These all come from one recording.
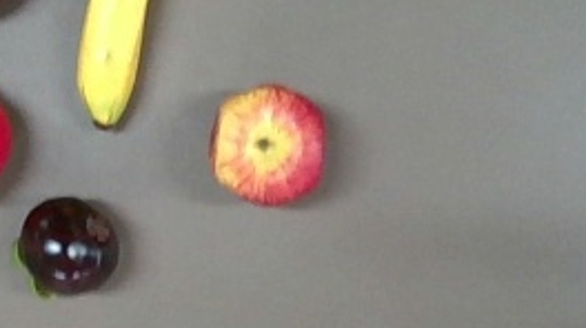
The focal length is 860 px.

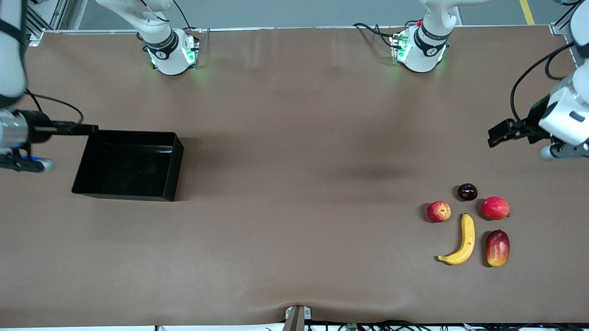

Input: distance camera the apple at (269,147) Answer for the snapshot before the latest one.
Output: About 0.479 meters
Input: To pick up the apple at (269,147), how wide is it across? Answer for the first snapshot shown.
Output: About 0.062 meters
